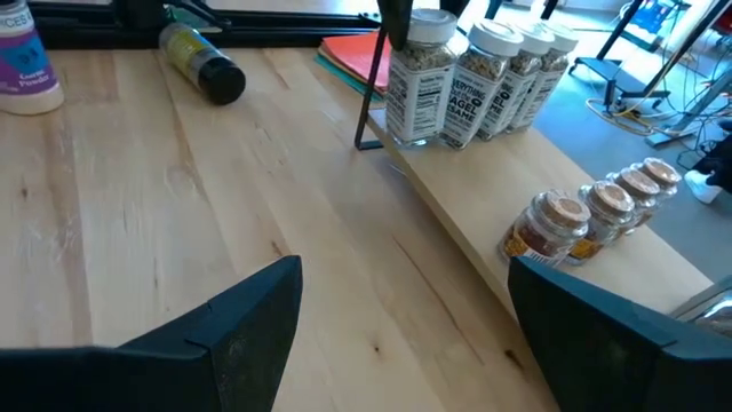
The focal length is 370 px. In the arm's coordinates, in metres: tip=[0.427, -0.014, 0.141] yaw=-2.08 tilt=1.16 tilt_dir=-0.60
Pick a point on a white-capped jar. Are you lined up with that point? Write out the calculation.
White-capped jar: pixel (496, 39)
Going straight down, the gripper lands: below the image
Offset right in the image ~ 0.089 m
Offset up in the image ~ 0.239 m
Image right, in the arm's axes = (cos(yaw), sin(yaw)) = (cos(-2.08), sin(-2.08)) = (-0.487, -0.873)
Image up, in the arm's axes = (-sin(yaw), cos(yaw)) = (0.873, -0.487)
Move = offset right * image right + offset up * image up = 0.089 * (-0.487, -0.873) + 0.239 * (0.873, -0.487) = (0.165, -0.194) m
New position = tip + move = (0.427, -0.014) + (0.165, -0.194) = (0.592, -0.208) m
Distance to move = sqrt(0.165**2 + (-0.194)**2) = 0.255 m
Lined up (within 0.02 m)? 0.255 >= 0.02, so no
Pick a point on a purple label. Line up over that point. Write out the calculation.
Purple label: pixel (26, 70)
Going straight down, the gripper lands: below the image
Offset right in the image ~ -0.281 m
Offset up in the image ~ 0.228 m
Image right, in the arm's axes = (cos(yaw), sin(yaw)) = (cos(-2.08), sin(-2.08)) = (-0.487, -0.873)
Image up, in the arm's axes = (-sin(yaw), cos(yaw)) = (0.873, -0.487)
Move = offset right * image right + offset up * image up = -0.281 * (-0.487, -0.873) + 0.228 * (0.873, -0.487) = (0.336, 0.134) m
New position = tip + move = (0.427, -0.014) + (0.336, 0.134) = (0.763, 0.120) m
Distance to move = sqrt(0.336**2 + 0.134**2) = 0.362 m
Lined up to begin with (within 0.02 m)? 0.362 >= 0.02, so no
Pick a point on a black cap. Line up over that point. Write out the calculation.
Black cap: pixel (222, 79)
Going straight down, the gripper lands: below the image
Offset right in the image ~ -0.145 m
Offset up in the image ~ 0.297 m
Image right, in the arm's axes = (cos(yaw), sin(yaw)) = (cos(-2.08), sin(-2.08)) = (-0.487, -0.873)
Image up, in the arm's axes = (-sin(yaw), cos(yaw)) = (0.873, -0.487)
Move = offset right * image right + offset up * image up = -0.145 * (-0.487, -0.873) + 0.297 * (0.873, -0.487) = (0.330, -0.018) m
New position = tip + move = (0.427, -0.014) + (0.330, -0.018) = (0.757, -0.032) m
Distance to move = sqrt(0.330**2 + (-0.018)**2) = 0.330 m
Lined up to begin with (within 0.02 m)? 0.330 >= 0.02, so no
